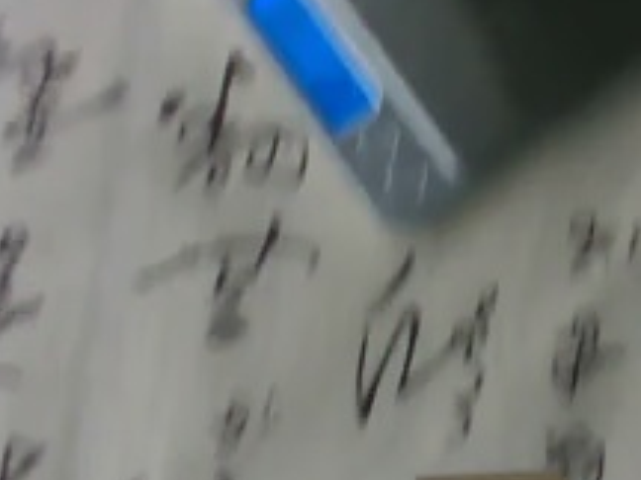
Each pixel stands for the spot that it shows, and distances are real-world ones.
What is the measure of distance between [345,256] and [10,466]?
0.323ft

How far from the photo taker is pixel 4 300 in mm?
360

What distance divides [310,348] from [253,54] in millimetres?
78

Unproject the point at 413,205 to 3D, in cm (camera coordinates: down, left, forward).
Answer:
(-0.9, -2.4, 34.3)

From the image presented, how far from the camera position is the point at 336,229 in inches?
13.87

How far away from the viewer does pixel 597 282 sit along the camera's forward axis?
344mm

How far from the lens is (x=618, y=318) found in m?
0.342

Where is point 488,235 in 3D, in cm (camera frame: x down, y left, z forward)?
(-0.1, -4.3, 34.8)

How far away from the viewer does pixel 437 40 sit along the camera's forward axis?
34.0cm

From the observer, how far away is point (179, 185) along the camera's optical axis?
0.357m

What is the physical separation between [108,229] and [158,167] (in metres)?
0.020

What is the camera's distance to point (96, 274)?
35.8 centimetres

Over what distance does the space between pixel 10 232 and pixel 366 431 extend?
105 mm

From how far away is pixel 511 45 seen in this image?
0.338 m

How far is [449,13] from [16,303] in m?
0.133

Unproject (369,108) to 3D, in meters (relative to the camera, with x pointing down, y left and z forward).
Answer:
(-0.034, -0.012, 0.344)

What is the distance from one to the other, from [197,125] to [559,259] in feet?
0.331

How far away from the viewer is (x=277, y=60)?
0.350 meters
